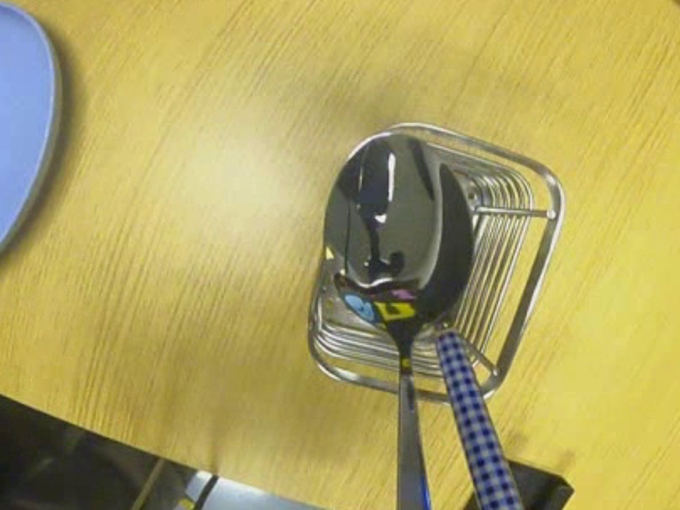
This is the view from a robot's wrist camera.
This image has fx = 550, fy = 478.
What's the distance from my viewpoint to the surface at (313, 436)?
~284 mm
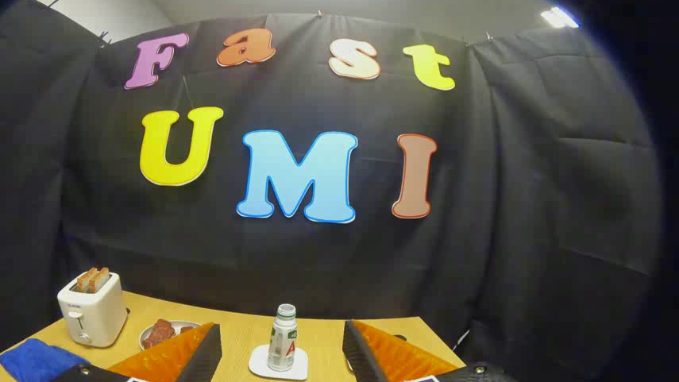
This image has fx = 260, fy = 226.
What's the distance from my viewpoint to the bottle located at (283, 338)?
~435 mm
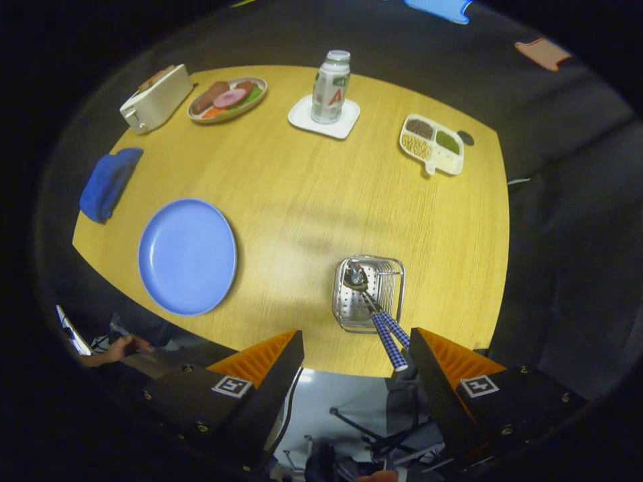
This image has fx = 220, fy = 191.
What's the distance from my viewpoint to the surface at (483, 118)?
~426 mm
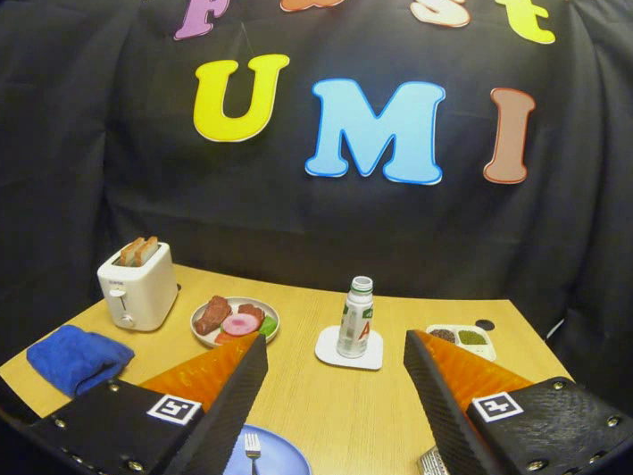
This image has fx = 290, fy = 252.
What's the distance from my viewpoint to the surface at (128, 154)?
~874 mm
